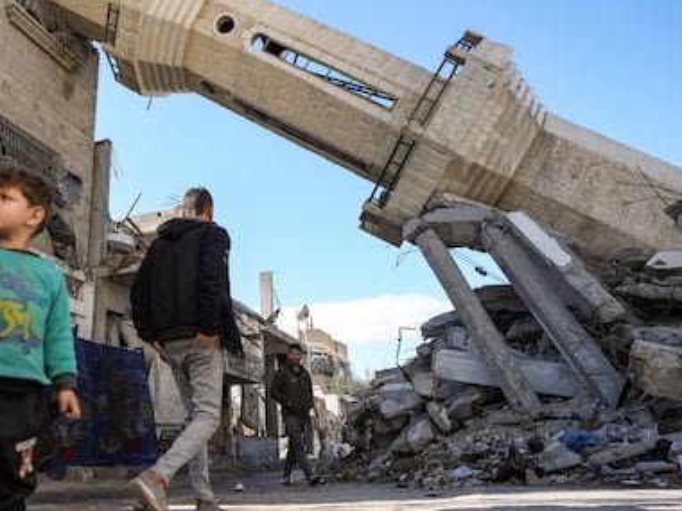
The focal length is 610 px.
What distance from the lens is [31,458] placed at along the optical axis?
1755 millimetres

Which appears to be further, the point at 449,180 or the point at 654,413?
the point at 449,180

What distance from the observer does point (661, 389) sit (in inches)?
278

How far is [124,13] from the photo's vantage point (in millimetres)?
13349

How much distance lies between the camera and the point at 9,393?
1.73 meters

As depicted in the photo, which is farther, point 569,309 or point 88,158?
point 88,158

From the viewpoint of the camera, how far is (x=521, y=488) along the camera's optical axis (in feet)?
20.0

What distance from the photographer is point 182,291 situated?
11.1 feet

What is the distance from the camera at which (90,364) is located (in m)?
9.63

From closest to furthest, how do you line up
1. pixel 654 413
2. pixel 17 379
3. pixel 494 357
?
pixel 17 379
pixel 654 413
pixel 494 357

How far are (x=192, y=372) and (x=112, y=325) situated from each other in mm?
10679

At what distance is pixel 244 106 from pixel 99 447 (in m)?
8.30

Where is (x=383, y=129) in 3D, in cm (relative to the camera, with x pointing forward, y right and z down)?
(1284, 85, -260)

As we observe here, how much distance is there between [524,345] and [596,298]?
2.08m

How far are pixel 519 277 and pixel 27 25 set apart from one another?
11.1 m

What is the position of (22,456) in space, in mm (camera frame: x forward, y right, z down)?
(1722, -936, 592)

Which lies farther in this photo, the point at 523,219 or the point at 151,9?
the point at 151,9

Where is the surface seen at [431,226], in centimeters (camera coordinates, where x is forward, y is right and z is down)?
(1196, 170, -55)

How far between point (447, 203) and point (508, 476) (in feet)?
21.6

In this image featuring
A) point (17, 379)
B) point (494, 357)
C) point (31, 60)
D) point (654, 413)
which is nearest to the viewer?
point (17, 379)

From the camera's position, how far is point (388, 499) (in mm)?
5321

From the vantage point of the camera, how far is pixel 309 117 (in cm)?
1324

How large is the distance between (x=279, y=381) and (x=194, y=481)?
5.20 m
